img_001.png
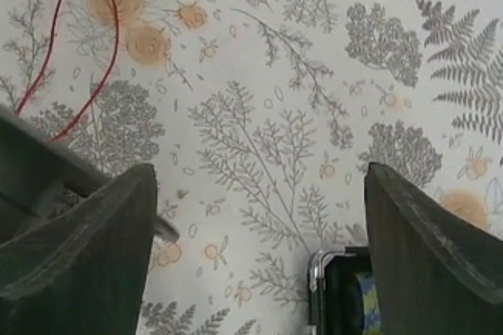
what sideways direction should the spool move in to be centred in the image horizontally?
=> left
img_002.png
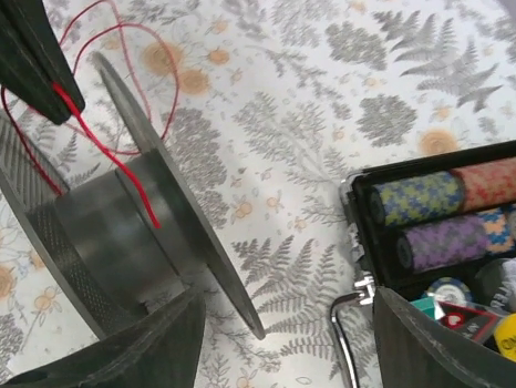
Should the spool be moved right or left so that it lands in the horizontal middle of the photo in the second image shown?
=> right
